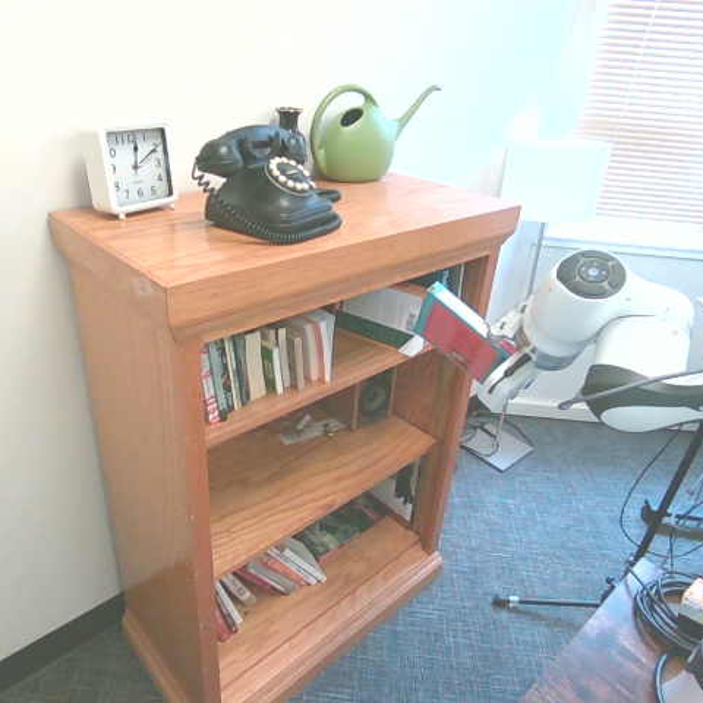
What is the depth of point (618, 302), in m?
0.648
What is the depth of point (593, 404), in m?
0.660
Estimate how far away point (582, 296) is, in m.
0.646
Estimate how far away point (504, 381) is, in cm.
78.5
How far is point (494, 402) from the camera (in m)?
0.819
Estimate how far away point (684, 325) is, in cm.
65.7
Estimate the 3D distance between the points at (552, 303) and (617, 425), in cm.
15.2
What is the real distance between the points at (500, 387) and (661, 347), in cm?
20.3
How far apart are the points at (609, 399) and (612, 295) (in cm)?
11.3
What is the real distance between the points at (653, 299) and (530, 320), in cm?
13.9
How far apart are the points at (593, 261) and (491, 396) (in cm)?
23.5
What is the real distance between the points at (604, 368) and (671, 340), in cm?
7.6
